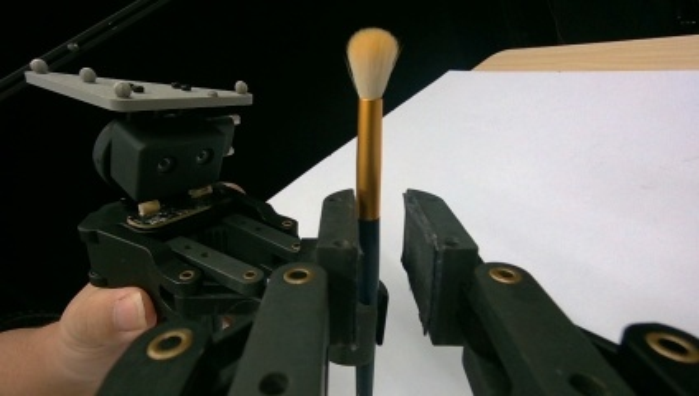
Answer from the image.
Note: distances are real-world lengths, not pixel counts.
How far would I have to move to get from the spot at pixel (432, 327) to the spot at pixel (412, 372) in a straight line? 16.0 cm
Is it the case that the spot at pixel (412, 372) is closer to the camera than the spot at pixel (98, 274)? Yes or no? no
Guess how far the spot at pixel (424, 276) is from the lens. 8.1 cm
